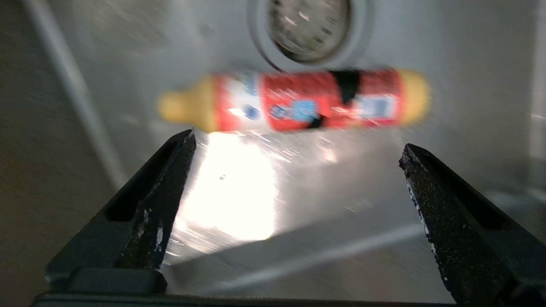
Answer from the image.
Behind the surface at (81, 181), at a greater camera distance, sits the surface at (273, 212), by 8.1 centimeters.
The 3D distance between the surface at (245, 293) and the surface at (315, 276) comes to 8.3 centimeters.
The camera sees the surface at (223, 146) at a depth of 30.6 centimeters.
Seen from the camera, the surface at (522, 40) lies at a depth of 30.5 centimeters.
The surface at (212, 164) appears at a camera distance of 31.0 centimeters.
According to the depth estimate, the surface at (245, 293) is 32.6 centimeters from the camera.
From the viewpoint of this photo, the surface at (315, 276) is 31.9 centimeters away.
